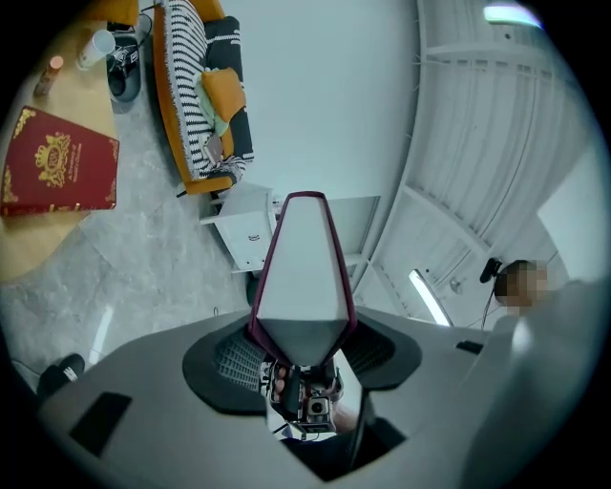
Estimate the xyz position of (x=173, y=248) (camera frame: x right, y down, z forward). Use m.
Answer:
(-1.034, 0.070, 0.902)

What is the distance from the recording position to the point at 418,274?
65.21 inches

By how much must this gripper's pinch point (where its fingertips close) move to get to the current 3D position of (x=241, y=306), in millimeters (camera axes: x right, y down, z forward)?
(-1025, 1009, 1970)

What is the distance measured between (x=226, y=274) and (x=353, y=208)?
224.7 cm

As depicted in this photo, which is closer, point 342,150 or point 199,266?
point 199,266

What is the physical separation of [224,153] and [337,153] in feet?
4.11

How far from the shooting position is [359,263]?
3.30 m

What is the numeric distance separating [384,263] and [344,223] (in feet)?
4.37

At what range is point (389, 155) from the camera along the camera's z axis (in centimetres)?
166.6

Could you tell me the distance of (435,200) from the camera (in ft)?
4.90

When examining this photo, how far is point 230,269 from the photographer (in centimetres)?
198.1

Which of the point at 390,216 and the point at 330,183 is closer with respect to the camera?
the point at 330,183

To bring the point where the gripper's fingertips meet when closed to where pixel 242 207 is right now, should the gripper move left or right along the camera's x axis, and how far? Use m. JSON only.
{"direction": "left", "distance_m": 0.687}

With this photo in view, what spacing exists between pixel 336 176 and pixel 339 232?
118.8 centimetres

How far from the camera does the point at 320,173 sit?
1.72m

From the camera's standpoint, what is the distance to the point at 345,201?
2237 millimetres

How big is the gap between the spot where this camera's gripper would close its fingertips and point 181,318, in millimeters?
1323

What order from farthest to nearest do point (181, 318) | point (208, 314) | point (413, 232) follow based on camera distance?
point (413, 232) > point (208, 314) > point (181, 318)

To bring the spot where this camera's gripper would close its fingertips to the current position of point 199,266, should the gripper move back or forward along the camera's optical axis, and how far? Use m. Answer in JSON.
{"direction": "forward", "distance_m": 1.122}

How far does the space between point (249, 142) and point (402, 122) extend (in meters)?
1.94

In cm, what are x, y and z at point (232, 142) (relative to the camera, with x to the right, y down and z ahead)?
(-69.3, -93.5, 114.6)

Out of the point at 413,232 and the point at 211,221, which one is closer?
the point at 211,221

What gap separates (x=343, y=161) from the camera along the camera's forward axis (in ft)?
5.46

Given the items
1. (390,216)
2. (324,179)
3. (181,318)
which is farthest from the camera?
(390,216)

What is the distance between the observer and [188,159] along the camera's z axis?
75.4 centimetres

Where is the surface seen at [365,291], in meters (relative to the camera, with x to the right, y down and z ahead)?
(1.715, 1.474, 3.779)

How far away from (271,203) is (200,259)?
0.94 m
